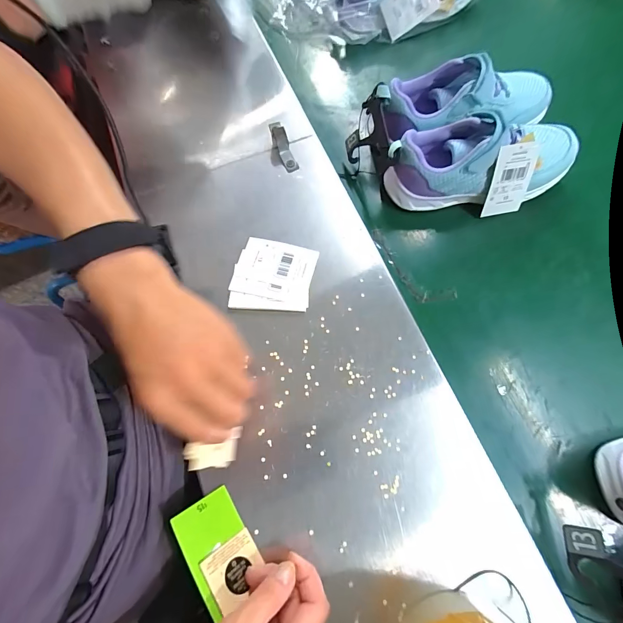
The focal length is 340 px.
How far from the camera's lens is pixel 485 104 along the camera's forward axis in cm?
37.5

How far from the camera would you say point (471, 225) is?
1.318ft

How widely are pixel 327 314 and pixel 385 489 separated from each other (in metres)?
0.164

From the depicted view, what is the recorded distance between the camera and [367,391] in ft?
1.035

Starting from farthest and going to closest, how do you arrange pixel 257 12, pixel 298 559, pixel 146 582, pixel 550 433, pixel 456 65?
pixel 257 12 > pixel 456 65 > pixel 550 433 > pixel 146 582 > pixel 298 559

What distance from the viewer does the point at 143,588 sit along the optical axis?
0.287 metres

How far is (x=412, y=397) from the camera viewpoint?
31.3 centimetres

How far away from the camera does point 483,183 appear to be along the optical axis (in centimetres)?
37.1

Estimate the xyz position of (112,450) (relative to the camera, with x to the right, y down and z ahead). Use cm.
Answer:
(-15.4, 10.8, 26.4)

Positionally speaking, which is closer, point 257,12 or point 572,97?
point 257,12

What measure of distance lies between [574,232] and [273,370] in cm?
37.2

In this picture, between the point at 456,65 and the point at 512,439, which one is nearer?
the point at 512,439

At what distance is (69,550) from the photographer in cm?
22.5

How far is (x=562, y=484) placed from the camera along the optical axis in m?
0.309

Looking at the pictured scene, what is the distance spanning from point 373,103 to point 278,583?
45.9cm

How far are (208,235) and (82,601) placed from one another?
1.386ft

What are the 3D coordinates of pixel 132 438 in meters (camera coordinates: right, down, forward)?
(-0.147, 0.105, 0.280)

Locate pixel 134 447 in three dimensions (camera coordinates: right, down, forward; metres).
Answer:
(-0.146, 0.112, 0.280)

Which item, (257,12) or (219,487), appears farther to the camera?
(257,12)

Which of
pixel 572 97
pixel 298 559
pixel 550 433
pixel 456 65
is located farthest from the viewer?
pixel 572 97

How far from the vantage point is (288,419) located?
0.310 meters

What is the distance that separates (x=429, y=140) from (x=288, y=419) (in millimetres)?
336

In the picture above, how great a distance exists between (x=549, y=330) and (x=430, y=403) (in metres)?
0.156
